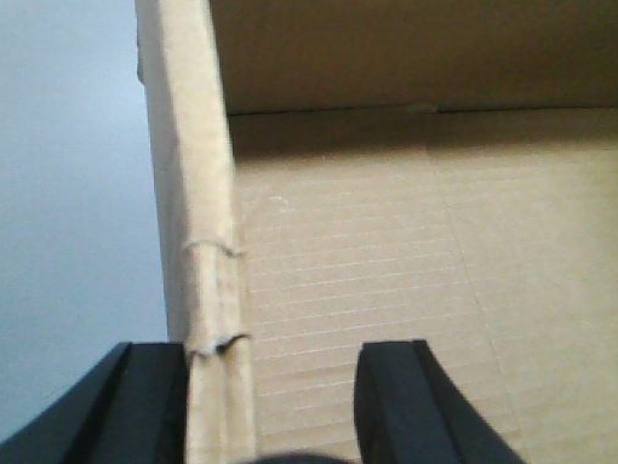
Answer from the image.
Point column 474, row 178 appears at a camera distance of 36.5 centimetres.
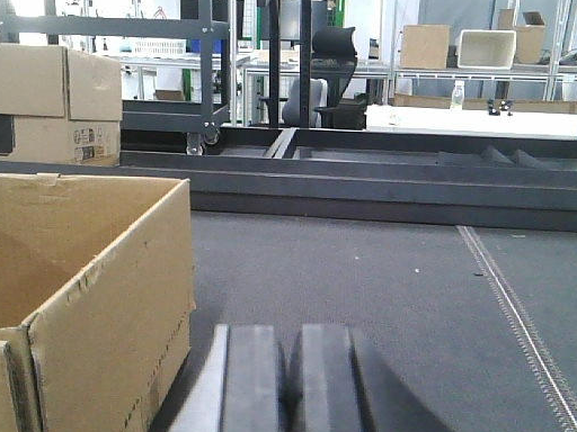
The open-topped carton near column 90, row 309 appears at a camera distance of 34.5 centimetres.
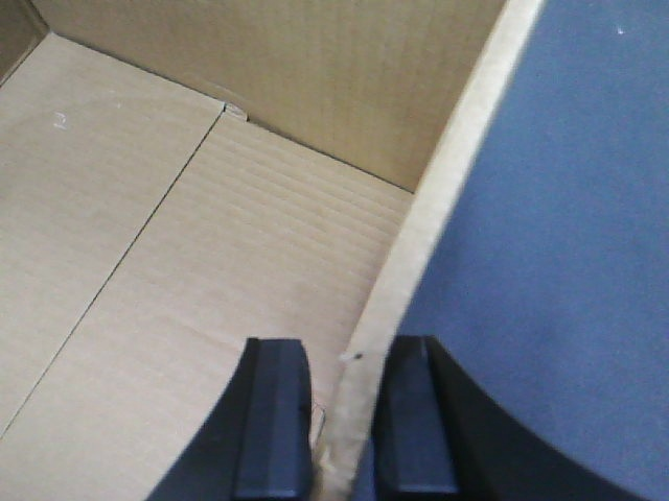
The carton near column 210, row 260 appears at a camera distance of 30.5 centimetres.
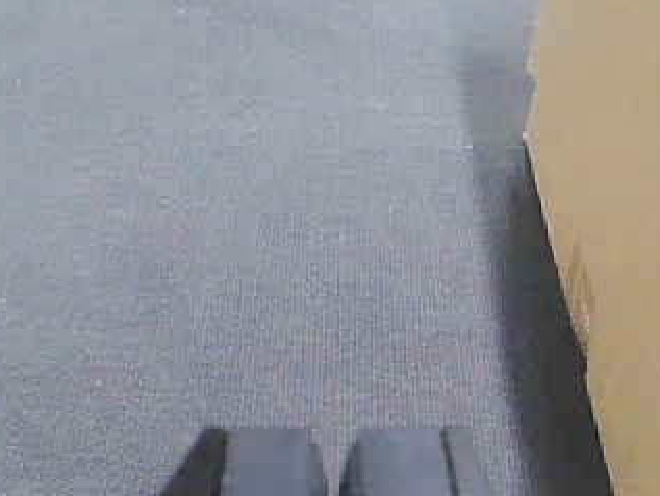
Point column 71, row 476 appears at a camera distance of 38.2 centimetres.
